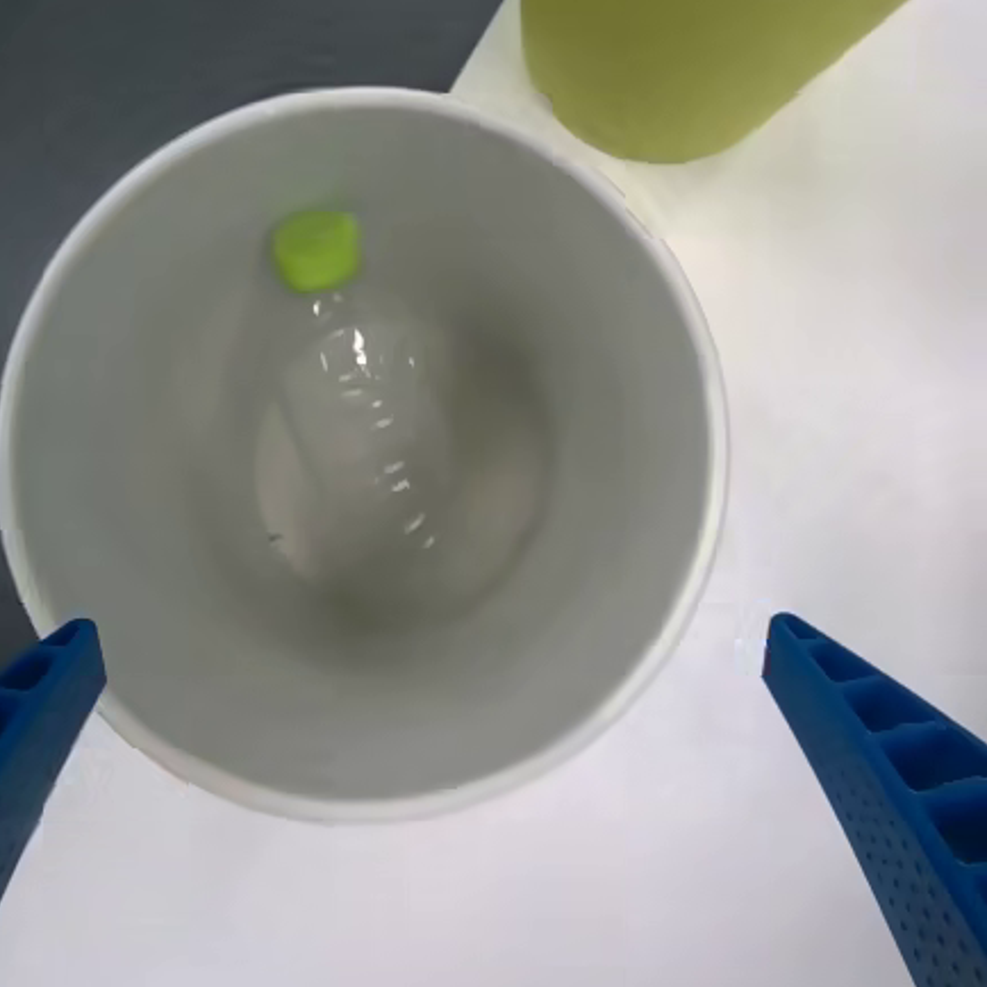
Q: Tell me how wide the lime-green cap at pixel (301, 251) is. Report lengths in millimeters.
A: 31 mm.
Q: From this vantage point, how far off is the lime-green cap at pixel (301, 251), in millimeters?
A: 321 mm.
